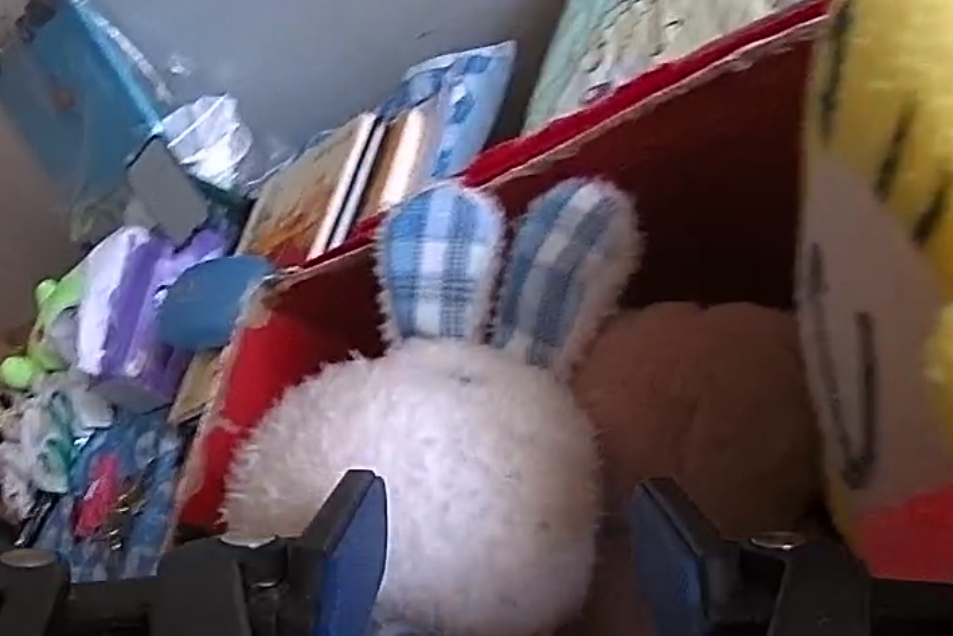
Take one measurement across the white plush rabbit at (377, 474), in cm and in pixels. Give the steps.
Actual span ≈ 7.1 cm
Edge pixels: (238, 455), (600, 507)
Apparent span = √((600 - 238)² + (507 - 455)²) = 366 px
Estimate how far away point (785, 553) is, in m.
0.10
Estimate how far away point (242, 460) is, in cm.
19.2
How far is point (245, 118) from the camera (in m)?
0.91
